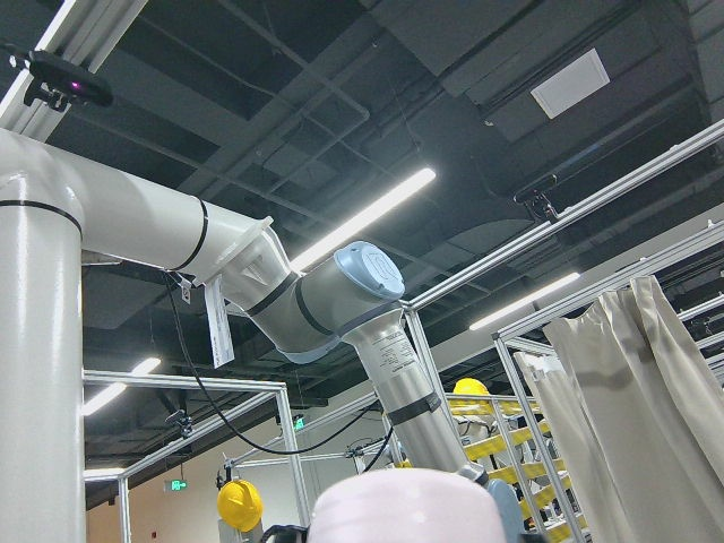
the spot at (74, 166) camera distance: 0.66 m
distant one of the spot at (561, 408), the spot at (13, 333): the spot at (561, 408)
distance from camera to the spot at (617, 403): 1.80 m
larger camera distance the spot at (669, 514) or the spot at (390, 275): the spot at (669, 514)
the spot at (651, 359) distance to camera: 1.72 m
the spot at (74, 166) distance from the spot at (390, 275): 0.48 m
